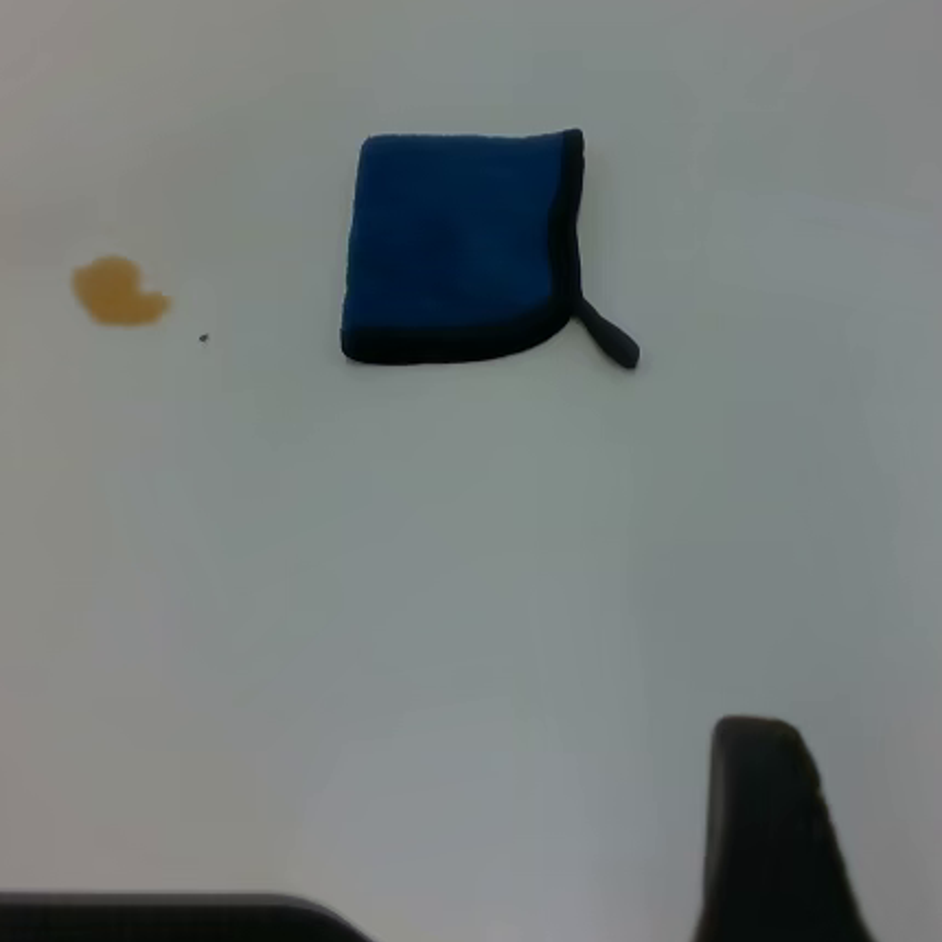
Query: To pick up the stain at x=110, y=294, how wide is it across? Tell me briefly.
Result: To grasp the stain at x=110, y=294, the gripper must open about 3 centimeters.
Query: How far is the stain at x=110, y=294 from me, looking through this camera? Tell me briefly.
Result: Seen from the camera, the stain at x=110, y=294 lies at a depth of 62 centimeters.
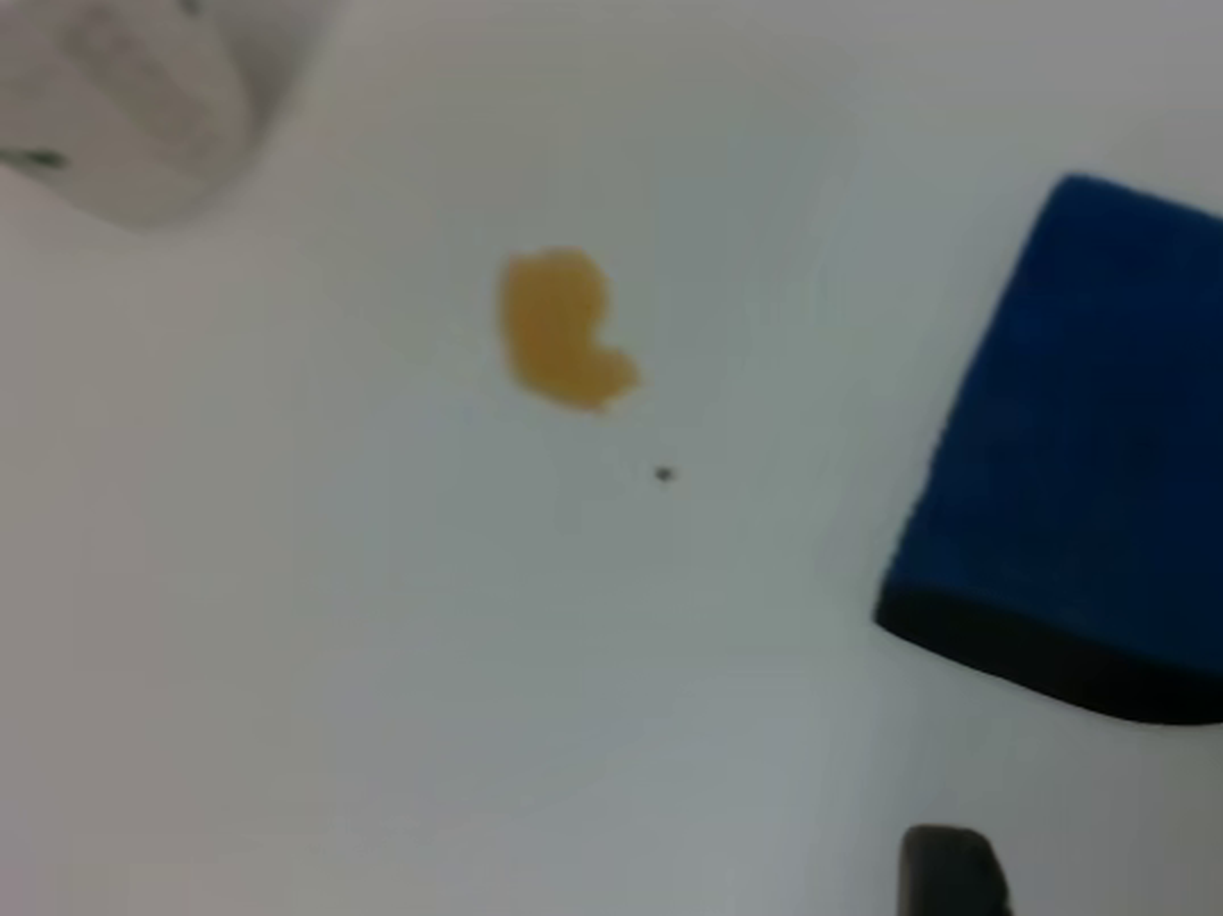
Query: How far is the stain at x=553, y=292 from me, looking through this camera? Tell me briefly.
Result: Seen from the camera, the stain at x=553, y=292 lies at a depth of 39 centimeters.
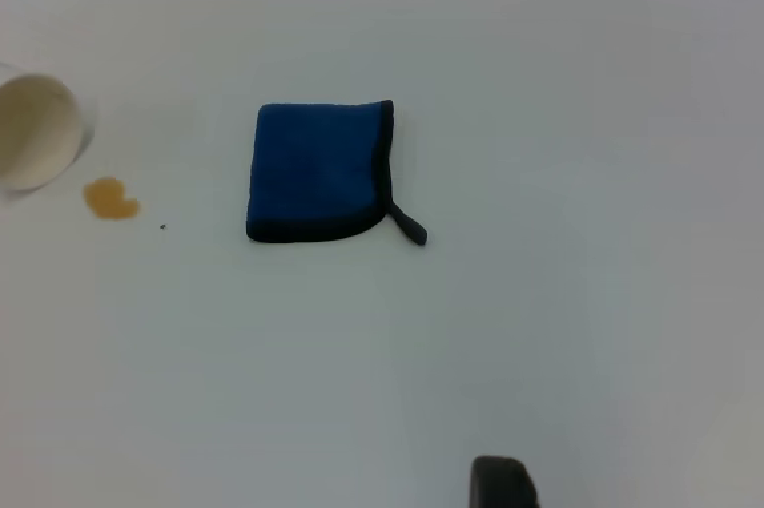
Query: How far is the stain at x=105, y=200 from me, looking through this camera? Tell me briefly.
Result: Seen from the camera, the stain at x=105, y=200 lies at a depth of 62 centimeters.
